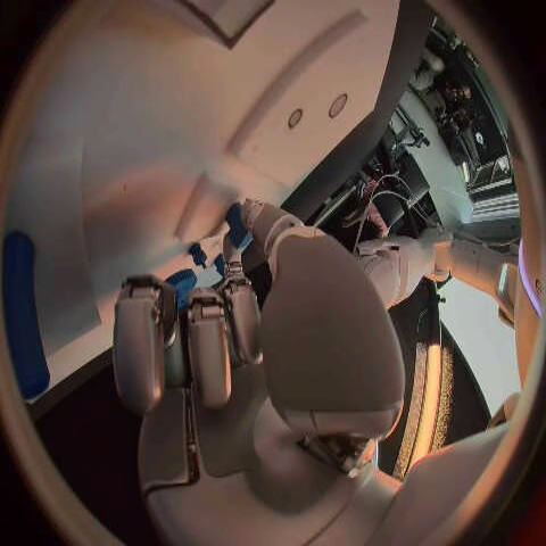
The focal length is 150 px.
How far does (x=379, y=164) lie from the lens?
1.426ft

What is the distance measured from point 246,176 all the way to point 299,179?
0.338ft

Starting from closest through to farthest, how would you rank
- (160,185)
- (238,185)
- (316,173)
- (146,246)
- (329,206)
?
1. (160,185)
2. (146,246)
3. (238,185)
4. (316,173)
5. (329,206)

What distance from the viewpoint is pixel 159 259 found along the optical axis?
0.109m

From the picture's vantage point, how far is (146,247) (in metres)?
0.085

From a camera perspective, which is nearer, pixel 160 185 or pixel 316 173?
pixel 160 185

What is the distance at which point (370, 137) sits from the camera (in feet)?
0.788

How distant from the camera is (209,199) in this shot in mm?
94

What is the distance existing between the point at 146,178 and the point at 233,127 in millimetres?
50

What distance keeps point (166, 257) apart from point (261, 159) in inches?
3.93

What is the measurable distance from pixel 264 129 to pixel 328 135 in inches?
3.90

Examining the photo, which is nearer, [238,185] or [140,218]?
[140,218]

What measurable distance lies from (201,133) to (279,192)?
0.430ft

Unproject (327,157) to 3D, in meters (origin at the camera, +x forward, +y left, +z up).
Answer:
(0.188, -0.084, 0.133)

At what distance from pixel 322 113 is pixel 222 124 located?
0.080 metres

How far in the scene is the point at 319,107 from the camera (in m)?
0.082

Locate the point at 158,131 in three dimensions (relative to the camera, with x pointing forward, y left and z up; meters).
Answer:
(0.042, 0.044, 0.046)

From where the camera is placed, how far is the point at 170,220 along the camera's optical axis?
87 millimetres

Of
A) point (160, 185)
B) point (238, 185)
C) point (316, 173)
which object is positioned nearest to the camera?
point (160, 185)

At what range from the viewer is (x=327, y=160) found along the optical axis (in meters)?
0.202

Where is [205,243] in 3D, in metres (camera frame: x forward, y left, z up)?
(0.154, 0.067, 0.025)

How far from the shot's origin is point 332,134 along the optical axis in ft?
0.438

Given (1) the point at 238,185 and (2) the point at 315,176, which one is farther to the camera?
(2) the point at 315,176
